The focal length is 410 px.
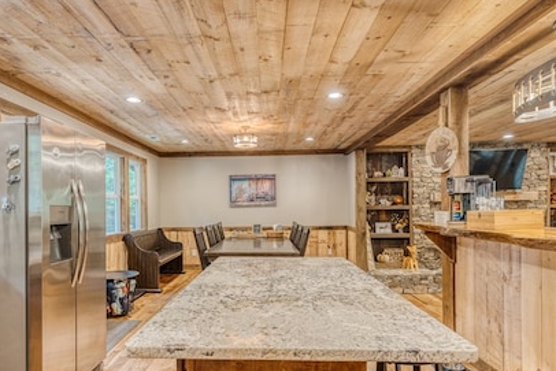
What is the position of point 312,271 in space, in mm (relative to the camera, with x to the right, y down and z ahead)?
(180, 461, 2183)

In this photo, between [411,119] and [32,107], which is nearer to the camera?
[32,107]

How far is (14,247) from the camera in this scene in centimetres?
225

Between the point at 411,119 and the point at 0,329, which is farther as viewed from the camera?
the point at 411,119

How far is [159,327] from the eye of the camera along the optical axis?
1.15m

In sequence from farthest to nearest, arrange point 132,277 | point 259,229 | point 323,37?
point 259,229, point 132,277, point 323,37

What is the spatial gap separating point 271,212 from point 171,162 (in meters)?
2.35

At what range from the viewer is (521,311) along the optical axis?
269 cm

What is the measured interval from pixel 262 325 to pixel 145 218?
269 inches

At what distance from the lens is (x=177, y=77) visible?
11.7 feet

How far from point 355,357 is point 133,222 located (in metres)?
6.87

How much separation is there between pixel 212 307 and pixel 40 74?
2973 mm

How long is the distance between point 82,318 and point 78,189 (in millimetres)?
889

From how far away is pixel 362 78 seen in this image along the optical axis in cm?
373

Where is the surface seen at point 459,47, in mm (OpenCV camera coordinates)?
(1265, -964, 3046)

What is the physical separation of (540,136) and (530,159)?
0.62m

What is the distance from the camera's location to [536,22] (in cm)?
246

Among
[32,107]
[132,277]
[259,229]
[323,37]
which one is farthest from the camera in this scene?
[259,229]

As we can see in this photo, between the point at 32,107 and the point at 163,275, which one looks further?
the point at 163,275

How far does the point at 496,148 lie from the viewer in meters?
7.52

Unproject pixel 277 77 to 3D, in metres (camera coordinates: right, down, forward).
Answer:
(-0.02, -0.93, 3.65)

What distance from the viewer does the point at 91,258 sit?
290cm

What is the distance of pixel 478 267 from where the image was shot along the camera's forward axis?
10.4 feet
